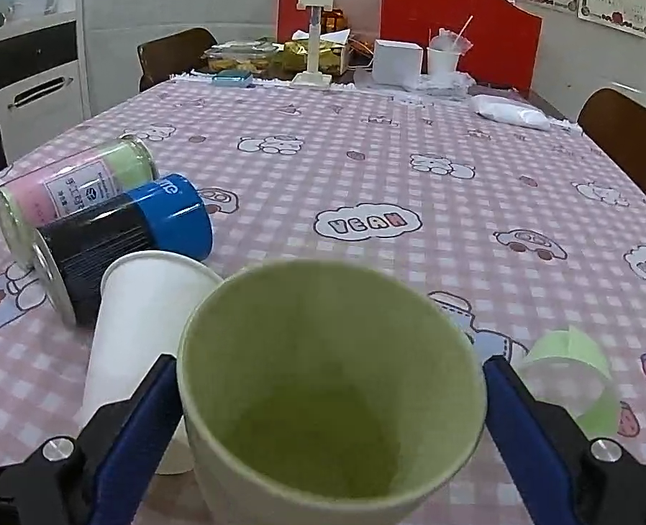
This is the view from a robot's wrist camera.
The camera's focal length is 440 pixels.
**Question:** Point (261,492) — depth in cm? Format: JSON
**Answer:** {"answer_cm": 7.8}

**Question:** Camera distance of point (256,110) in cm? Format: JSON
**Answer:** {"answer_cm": 65.1}

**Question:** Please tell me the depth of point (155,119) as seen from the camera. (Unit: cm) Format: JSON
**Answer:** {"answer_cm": 59.9}

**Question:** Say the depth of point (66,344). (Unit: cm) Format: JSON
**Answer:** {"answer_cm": 24.3}

